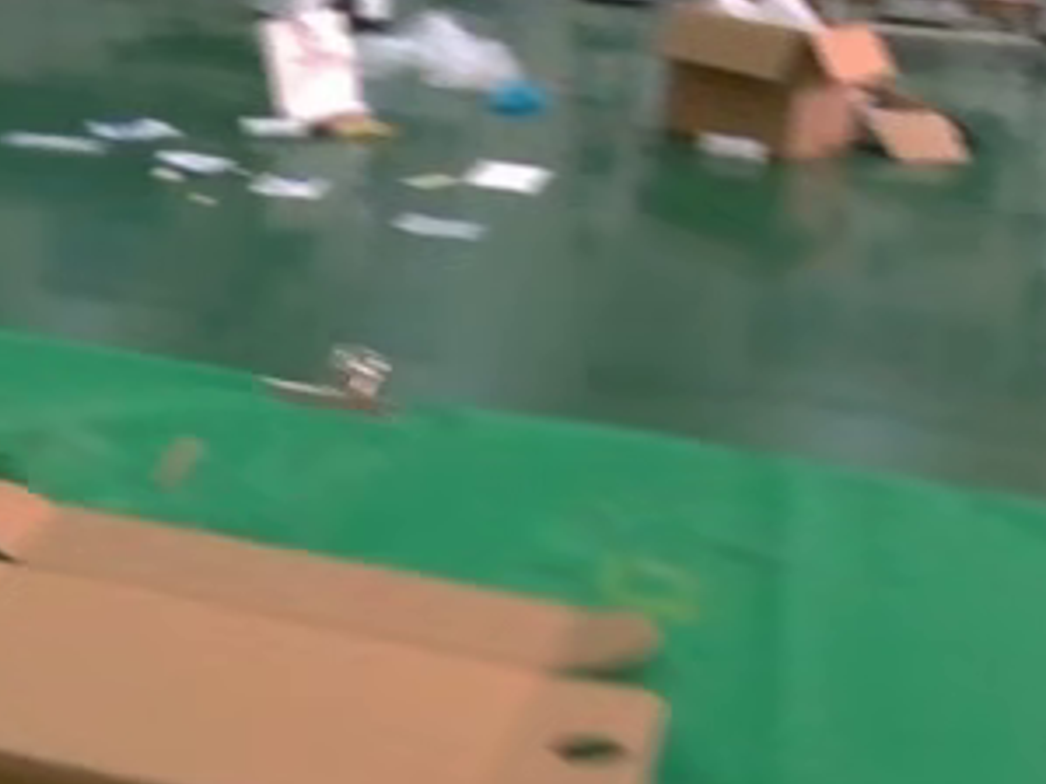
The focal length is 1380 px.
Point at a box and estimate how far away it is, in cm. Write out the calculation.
Pixel: (774, 82)
Edge pixels: (665, 71), (855, 97)
Size in the image = √((855 - 665)² + (97 - 71)²) = 192 px
True size ≈ 57.9 cm
Distance from the camera = focal length · true size / size in the image = 1380 · 57.9 / 192 = 416.2 cm
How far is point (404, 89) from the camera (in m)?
4.516
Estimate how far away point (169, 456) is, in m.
0.678
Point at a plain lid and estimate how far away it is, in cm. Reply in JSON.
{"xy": [372, 743], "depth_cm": 44.2}
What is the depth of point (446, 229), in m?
3.393
